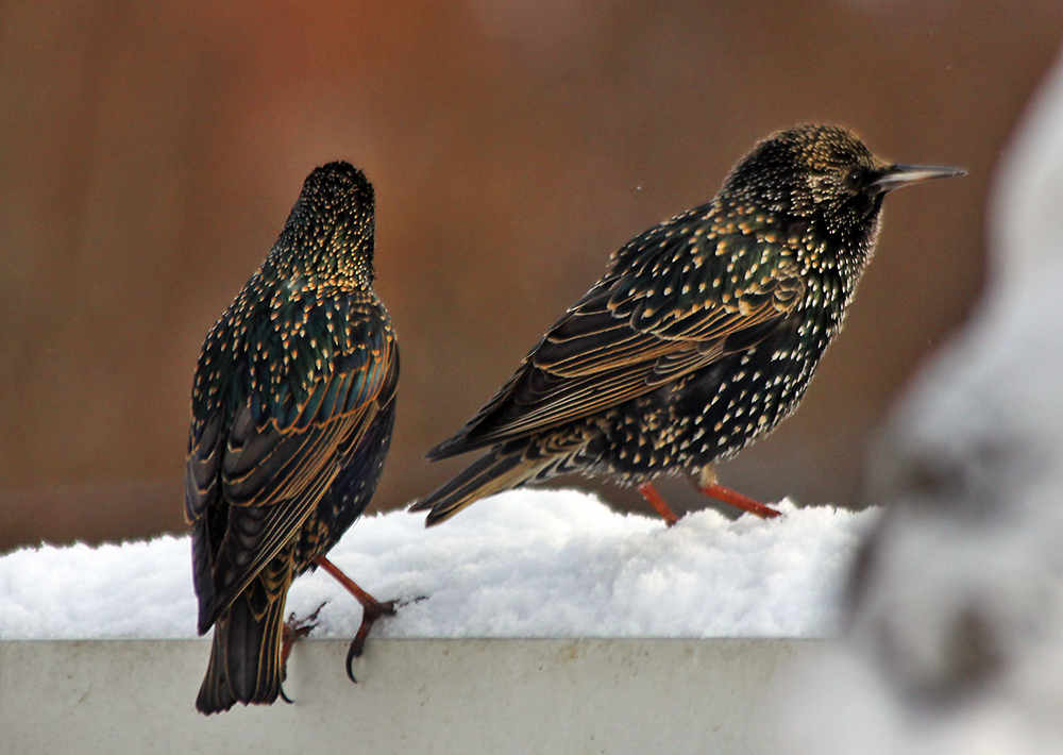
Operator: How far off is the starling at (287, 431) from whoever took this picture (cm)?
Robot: Approximately 49.4 cm.
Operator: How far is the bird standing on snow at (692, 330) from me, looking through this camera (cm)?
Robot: Depth: 53.4 cm.
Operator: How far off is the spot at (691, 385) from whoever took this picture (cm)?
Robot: Estimated at 53.5 cm.
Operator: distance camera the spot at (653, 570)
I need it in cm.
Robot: Its depth is about 51.4 cm.
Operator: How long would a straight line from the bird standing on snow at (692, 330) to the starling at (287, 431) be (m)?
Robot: Roughly 0.138 m.
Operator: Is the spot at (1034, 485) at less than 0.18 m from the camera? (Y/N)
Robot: N.
